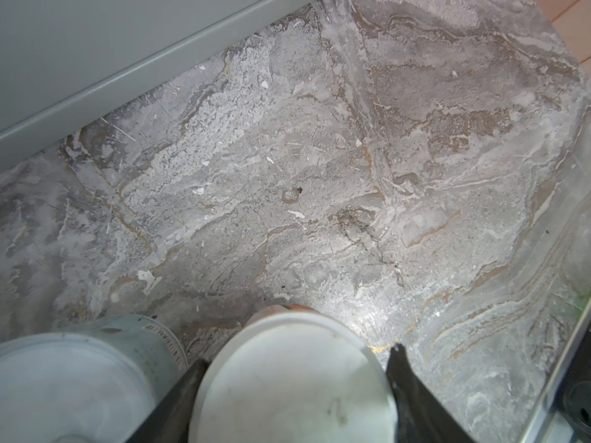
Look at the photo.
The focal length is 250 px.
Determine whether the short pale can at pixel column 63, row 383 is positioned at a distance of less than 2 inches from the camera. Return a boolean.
False
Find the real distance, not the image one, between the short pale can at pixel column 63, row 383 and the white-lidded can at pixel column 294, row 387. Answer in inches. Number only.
3.1
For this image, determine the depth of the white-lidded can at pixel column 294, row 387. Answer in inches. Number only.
3.1
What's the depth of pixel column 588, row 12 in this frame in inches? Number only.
13.7
